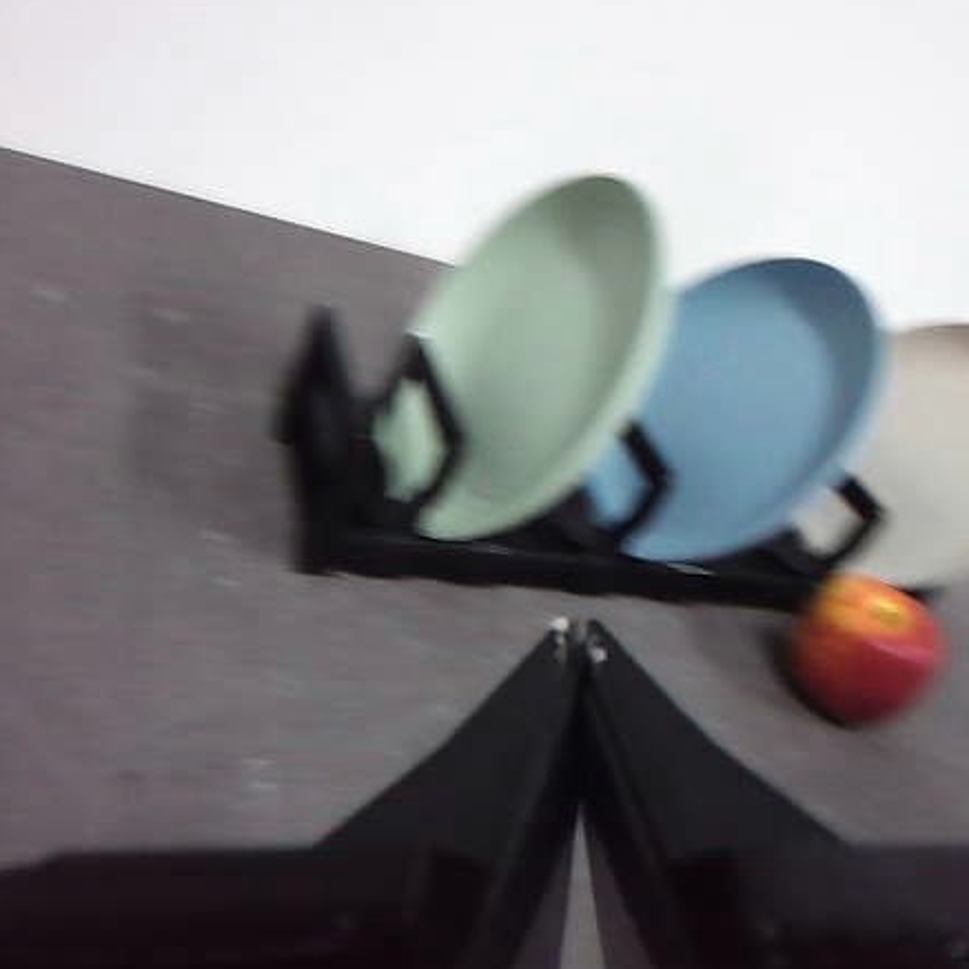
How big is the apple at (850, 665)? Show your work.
Actual span ≈ 7.3 cm
Edge pixels: (818, 706), (907, 595)
Span in the image = √((907 − 818)² + (706 − 595)²) = 142 px
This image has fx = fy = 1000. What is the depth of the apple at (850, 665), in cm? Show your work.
Distance from the camera = focal length × actual span / span in the image = 1000 × 7.3 / 142 = 51.4 cm
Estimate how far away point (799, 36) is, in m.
0.87
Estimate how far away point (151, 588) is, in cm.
42.1
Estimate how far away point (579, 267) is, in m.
0.52
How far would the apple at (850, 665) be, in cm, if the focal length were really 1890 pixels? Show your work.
Distance from the camera = focal length × actual span / span in the image = 1890 × 7.3 / 142 = 97.2 cm
